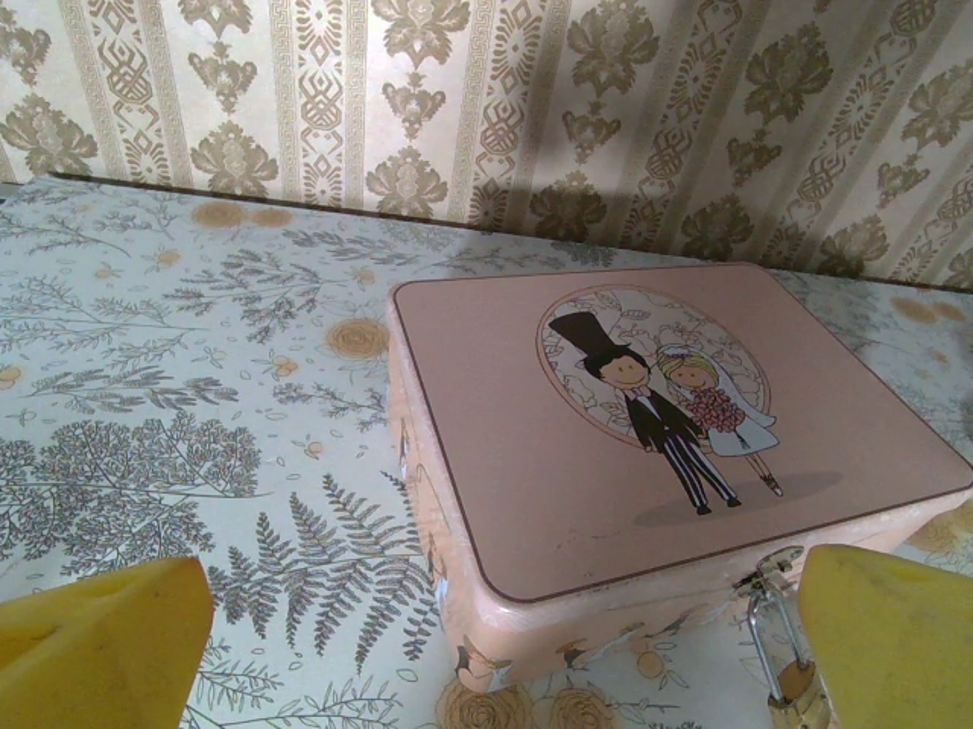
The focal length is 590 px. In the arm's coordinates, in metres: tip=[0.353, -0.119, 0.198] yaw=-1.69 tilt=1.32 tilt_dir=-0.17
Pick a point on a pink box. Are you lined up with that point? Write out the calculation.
Pink box: pixel (616, 436)
Where the gripper would land, going straight down: below the image
Offset right in the image ≈ 0.068 m
Offset up in the image ≈ 0.122 m
Image right, in the arm's axes = (cos(yaw), sin(yaw)) = (cos(-1.69), sin(-1.69)) = (-0.119, -0.993)
Image up, in the arm's axes = (-sin(yaw), cos(yaw)) = (0.993, -0.119)
Move = offset right × image right + offset up × image up = 0.068 × (-0.119, -0.993) + 0.122 × (0.993, -0.119) = (0.113, -0.082) m
New position = tip + move = (0.353, -0.119) + (0.113, -0.082) = (0.466, -0.201) m
Length of the move = √(0.113² + (-0.082)²) = 0.140 m
Lined up (within 0.02 m)? 0.140 ≥ 0.02, so no
